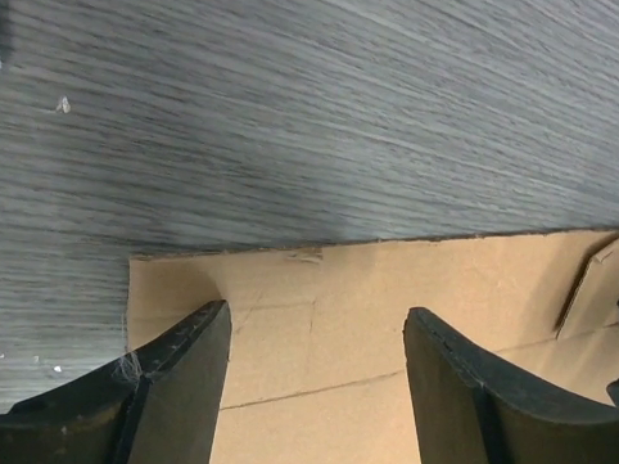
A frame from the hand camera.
Input: i need the depth for the point at column 469, row 415
Give it in millimeters. Just the number.
Output: 81
Input: In this image, which is closer: the point at column 279, row 289 or the point at column 507, row 415?
Output: point at column 507, row 415
Input: At what distance from the camera does the point at column 464, row 104 appear in millimeters? Just the number.
Output: 161
Input: Not the pixel distance, the real one: how far is the point at column 208, row 12 from the point at column 469, row 415 in millimeters? Just the number.
Output: 102
Input: ok so the point at column 236, row 291 and the point at column 208, row 12, which one is further away from the camera in this shot
Output: point at column 236, row 291
Input: Let me know the depth of the point at column 572, row 52. Give it in millimeters. Just the number.
Output: 172
